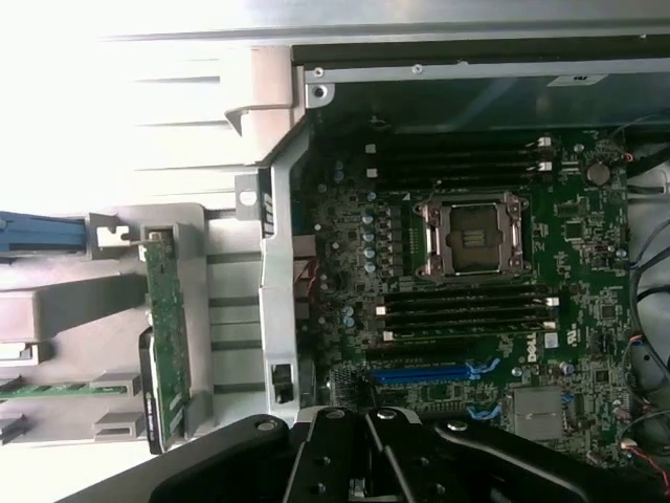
Input: I'd like to know the distance between the spot at (245, 152) and the spot at (124, 485). (Unit: meters) Just the number.
Output: 0.169
Input: Estimate how far from the lens the spot at (479, 71) is. (Unit: meters) Just the number.
Output: 0.208
Input: Find the distance between the spot at (124, 485) and the camera. (Unit: meters) Just the number.
Output: 0.075
Input: From where this photo was taken, how far away is the spot at (371, 96) in meters? Just the number.
Output: 0.255
